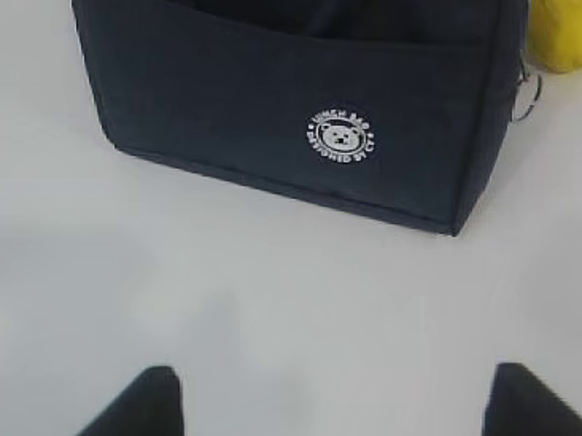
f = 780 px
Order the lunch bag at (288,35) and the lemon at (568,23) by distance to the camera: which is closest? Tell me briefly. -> Closer: the lunch bag
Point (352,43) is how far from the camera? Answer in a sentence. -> Point (352,43) sits about 34.5 centimetres away.
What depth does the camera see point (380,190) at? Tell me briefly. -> Roughly 41.3 centimetres.
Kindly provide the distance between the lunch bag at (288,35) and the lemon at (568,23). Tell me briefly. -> About 21.9 centimetres apart.
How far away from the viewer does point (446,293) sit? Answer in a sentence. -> That's 40.7 centimetres.
